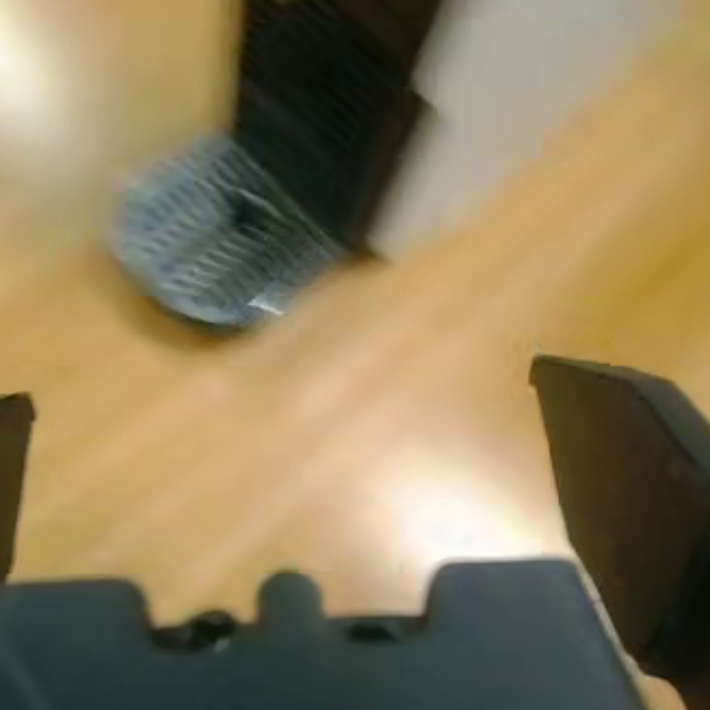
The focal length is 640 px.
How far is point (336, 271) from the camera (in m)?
0.317
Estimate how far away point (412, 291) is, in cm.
31.7
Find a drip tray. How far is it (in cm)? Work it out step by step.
Pixel: (213, 239)
Endpoints: (148, 175), (284, 308)
Size in the image = √((284 − 148)² + (308 − 175)²) = 190 px
Real size ≈ 8.9 cm
Distance = focal length × real size ÷ size in the image = 640 × 8.9 ÷ 190 = 30.0 cm
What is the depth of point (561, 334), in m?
0.318
